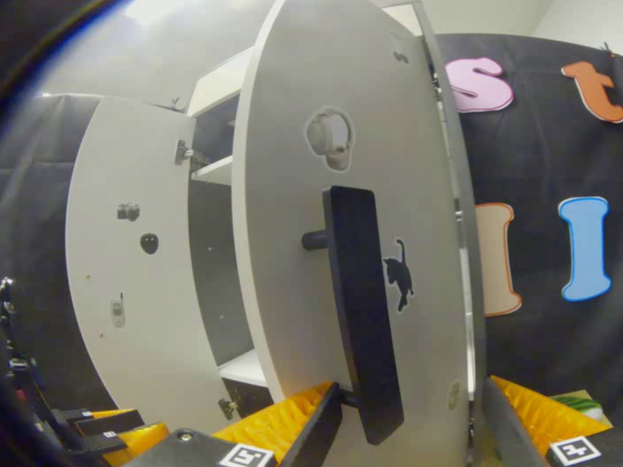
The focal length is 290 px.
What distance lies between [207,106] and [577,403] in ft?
3.513

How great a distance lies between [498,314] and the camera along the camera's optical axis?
548 mm

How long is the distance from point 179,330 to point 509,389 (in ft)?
1.713

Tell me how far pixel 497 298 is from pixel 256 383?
587 mm

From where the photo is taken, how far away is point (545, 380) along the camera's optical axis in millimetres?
456

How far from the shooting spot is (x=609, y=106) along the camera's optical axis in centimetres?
35.6

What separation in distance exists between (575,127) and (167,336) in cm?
103.4

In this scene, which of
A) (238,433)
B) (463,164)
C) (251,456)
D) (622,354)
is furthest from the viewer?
(622,354)

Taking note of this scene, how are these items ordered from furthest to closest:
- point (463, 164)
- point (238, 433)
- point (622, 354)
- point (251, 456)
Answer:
1. point (622, 354)
2. point (463, 164)
3. point (238, 433)
4. point (251, 456)

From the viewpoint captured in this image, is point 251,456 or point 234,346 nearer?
point 251,456

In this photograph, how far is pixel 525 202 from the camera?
20.19 inches

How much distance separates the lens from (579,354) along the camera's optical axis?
409 millimetres

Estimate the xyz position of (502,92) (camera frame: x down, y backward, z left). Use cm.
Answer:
(-45.0, -53.0, -44.4)

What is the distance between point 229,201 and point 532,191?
730 millimetres

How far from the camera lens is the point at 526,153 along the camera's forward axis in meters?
0.506

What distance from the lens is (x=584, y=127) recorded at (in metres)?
0.412

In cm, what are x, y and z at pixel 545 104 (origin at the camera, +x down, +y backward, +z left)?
(-41.6, -46.8, -54.2)

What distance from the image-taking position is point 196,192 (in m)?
0.588

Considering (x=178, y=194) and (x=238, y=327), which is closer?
(x=178, y=194)

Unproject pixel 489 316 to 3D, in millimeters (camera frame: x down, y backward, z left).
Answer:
(229, -560, -428)

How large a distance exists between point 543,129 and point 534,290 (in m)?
0.471

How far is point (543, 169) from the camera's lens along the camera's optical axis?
0.484 metres
